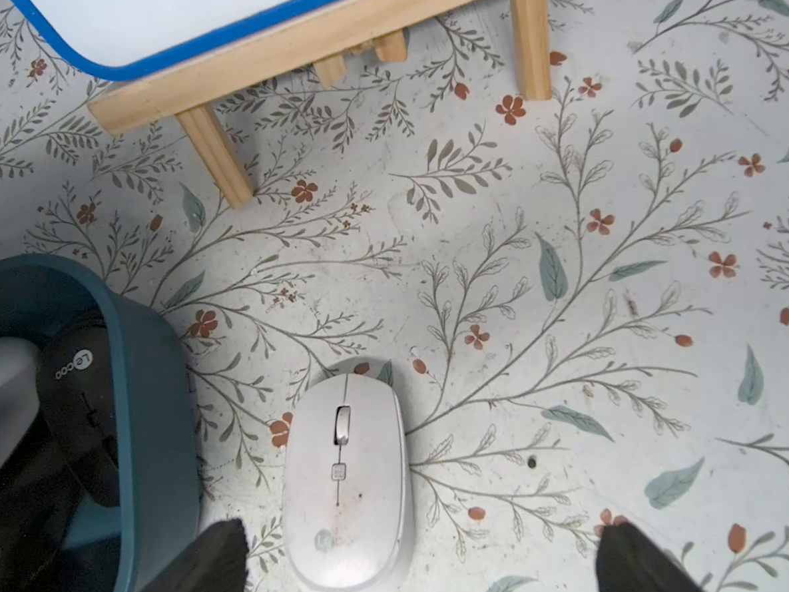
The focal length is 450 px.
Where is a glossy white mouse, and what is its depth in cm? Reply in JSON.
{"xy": [345, 502], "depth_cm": 19.7}
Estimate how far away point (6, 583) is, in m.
0.196
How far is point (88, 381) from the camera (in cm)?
21.9
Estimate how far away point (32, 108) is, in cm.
29.7
